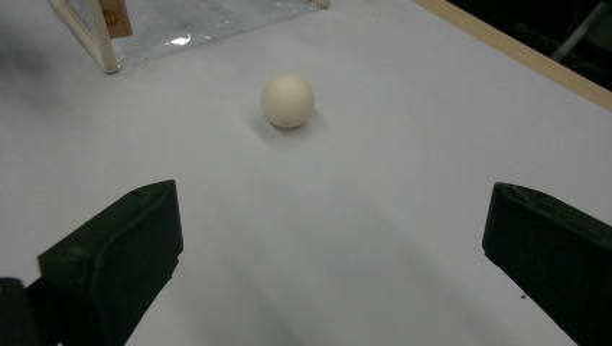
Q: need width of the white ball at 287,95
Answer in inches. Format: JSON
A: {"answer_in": 1.5}
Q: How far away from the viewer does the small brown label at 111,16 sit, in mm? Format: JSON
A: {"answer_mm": 235}
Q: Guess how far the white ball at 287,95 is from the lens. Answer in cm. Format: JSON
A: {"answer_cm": 22.1}
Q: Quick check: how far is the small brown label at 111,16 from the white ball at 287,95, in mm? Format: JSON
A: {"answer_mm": 149}
